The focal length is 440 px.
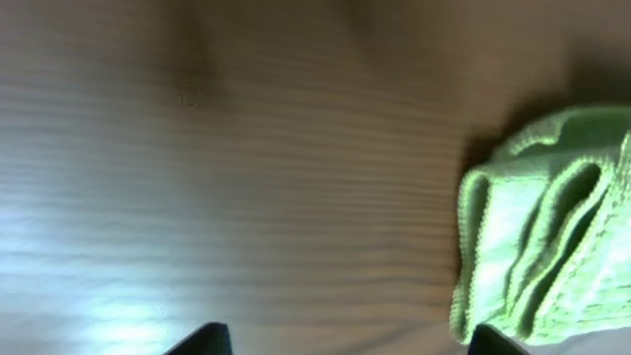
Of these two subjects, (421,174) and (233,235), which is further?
(421,174)

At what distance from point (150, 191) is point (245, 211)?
0.03 meters

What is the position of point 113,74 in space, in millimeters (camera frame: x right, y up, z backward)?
(-63, 32, -141)

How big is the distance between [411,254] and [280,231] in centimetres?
6.5

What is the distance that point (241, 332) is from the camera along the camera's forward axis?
7.09 inches

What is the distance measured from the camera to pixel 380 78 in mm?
171

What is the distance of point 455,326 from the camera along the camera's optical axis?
8.65 inches

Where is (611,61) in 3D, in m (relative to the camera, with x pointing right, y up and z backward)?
(0.148, 0.058, -0.210)

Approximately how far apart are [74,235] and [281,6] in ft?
0.34

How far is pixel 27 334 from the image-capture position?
153 mm

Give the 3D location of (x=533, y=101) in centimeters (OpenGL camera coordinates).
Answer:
(10.3, 3.6, -20.0)

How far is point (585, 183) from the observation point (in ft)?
0.60

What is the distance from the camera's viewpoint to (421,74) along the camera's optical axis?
177 mm

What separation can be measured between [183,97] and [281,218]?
2.27 inches

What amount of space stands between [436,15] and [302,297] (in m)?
0.13

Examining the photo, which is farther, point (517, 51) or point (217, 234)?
point (517, 51)

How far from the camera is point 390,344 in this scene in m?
0.21

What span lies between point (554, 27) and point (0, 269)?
236 millimetres

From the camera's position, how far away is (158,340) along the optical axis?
6.65 inches

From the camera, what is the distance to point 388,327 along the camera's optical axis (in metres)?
0.21

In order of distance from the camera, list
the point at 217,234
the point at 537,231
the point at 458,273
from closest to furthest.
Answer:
1. the point at 217,234
2. the point at 537,231
3. the point at 458,273

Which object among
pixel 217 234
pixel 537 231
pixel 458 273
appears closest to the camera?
pixel 217 234

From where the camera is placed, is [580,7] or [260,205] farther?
[580,7]
